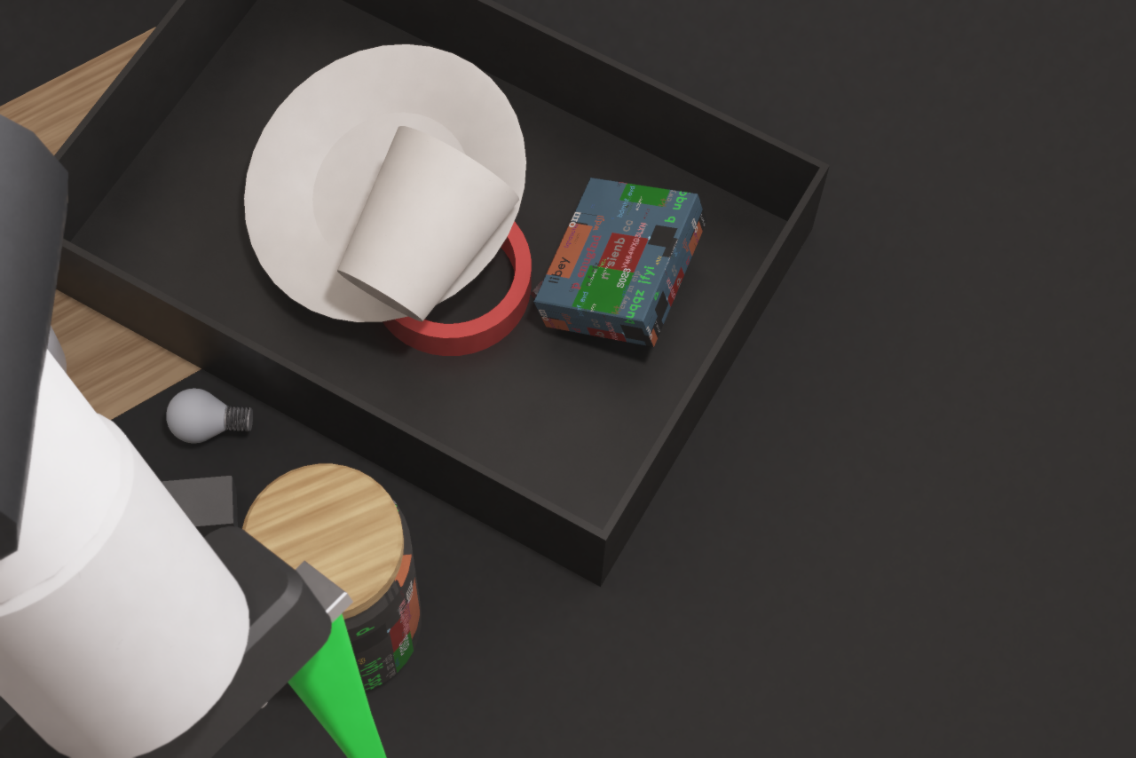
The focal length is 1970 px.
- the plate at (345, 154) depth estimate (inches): 45.5
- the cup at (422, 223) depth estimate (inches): 41.3
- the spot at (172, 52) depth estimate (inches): 46.1
